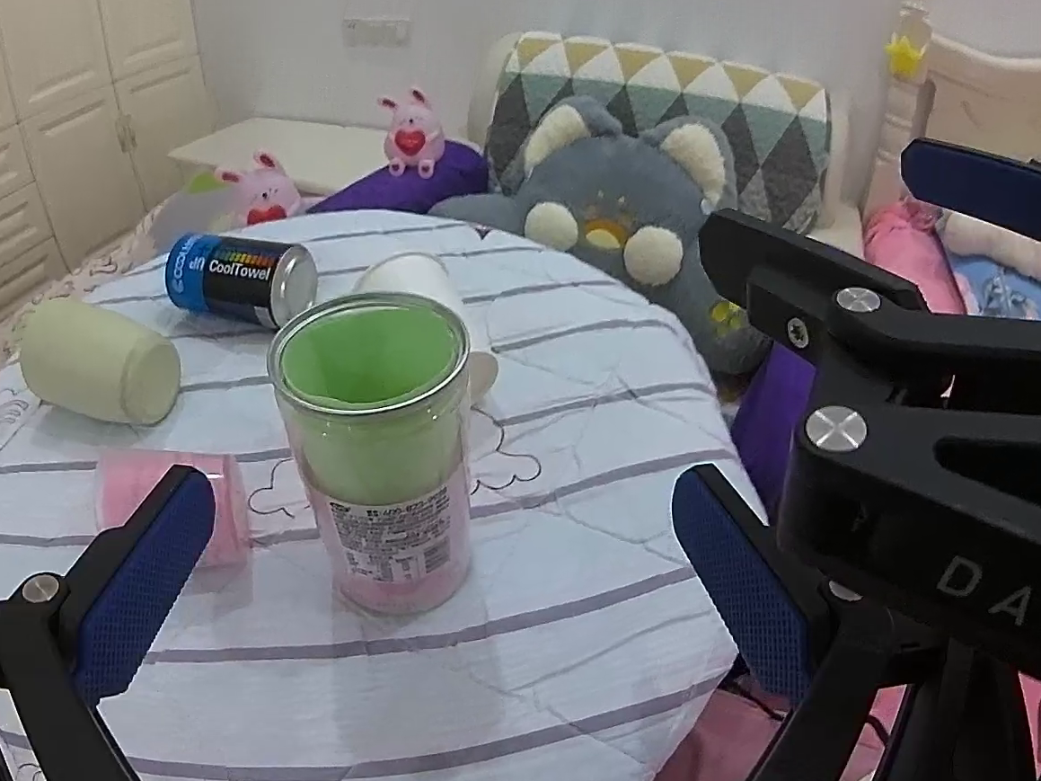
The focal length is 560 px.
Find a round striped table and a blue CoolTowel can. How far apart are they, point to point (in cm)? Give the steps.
Round striped table: pixel (360, 688), depth ≈ 19.0 cm
Blue CoolTowel can: pixel (242, 281), depth ≈ 37.6 cm
Offset in the image plane ≈ 20.7 cm
Depth offset = 37.6 − 19.0 = 18.6 cm
Distance = √(offset in the image plane² + depth offset²) = √(20.7² + 18.6²) = 27.8 cm
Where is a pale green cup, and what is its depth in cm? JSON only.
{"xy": [101, 359], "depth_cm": 29.7}
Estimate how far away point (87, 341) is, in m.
0.301
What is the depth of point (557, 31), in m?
1.086
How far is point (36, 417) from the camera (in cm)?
32.4
